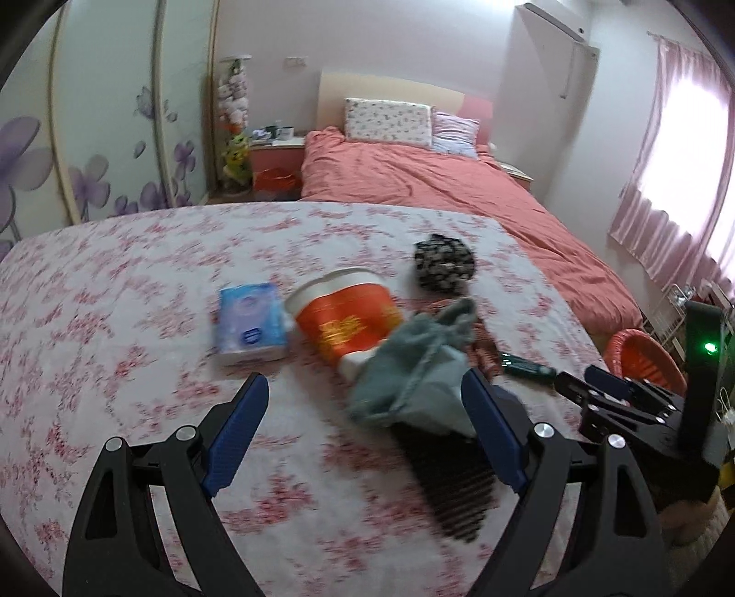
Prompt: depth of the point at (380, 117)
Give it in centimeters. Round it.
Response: 178 cm

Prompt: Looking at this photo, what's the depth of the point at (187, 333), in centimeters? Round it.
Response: 21 cm

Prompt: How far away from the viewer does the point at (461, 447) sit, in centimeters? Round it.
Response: 17 cm

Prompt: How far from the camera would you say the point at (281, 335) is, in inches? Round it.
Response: 8 in

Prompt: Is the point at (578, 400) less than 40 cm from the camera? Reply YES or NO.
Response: YES

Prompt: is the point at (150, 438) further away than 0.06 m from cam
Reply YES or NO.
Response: YES

